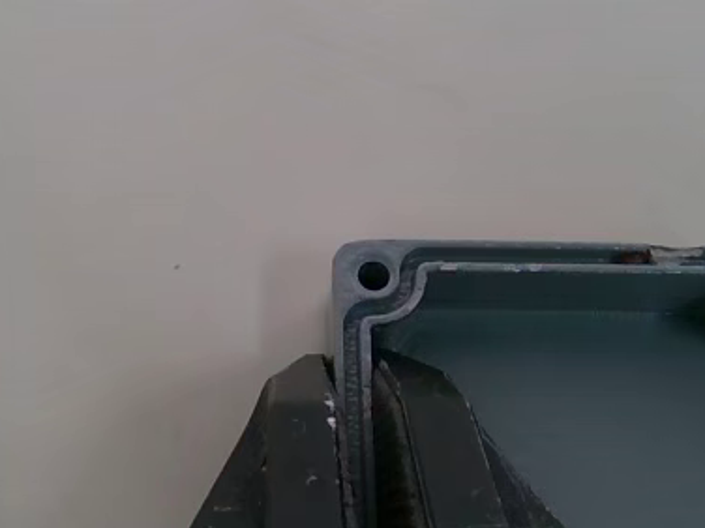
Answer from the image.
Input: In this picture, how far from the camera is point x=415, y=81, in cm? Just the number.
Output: 13.5
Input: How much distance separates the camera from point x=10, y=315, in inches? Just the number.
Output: 4.2
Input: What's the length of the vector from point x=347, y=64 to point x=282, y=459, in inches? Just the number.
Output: 3.4
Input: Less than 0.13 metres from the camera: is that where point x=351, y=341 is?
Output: yes
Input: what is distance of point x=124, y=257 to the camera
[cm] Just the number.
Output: 11.4
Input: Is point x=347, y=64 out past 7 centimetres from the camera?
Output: yes
